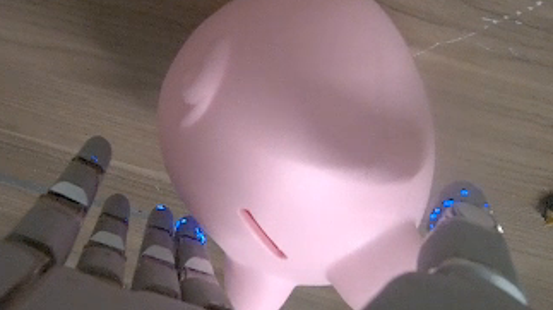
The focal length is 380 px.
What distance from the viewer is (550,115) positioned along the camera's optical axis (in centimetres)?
24.5

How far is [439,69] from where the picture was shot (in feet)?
0.748

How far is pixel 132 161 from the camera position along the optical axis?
32.2 centimetres

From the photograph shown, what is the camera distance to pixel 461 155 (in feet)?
0.900

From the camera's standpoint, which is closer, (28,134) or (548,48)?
(548,48)

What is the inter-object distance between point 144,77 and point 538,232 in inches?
12.44

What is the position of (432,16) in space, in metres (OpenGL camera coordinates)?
(0.072, 0.060, -0.207)

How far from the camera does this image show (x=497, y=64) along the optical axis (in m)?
0.223

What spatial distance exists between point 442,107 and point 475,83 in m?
0.020

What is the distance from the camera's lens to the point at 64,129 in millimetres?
298

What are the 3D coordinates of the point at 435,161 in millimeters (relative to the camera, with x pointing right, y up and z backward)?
(105, -6, -281)

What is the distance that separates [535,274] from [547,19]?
0.258 m

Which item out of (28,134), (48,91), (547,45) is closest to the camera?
(547,45)

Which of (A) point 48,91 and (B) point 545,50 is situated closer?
(B) point 545,50

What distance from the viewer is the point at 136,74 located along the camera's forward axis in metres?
0.249

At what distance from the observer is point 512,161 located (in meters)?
0.274

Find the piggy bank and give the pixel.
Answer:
(300, 119)

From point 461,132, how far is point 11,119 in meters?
0.338
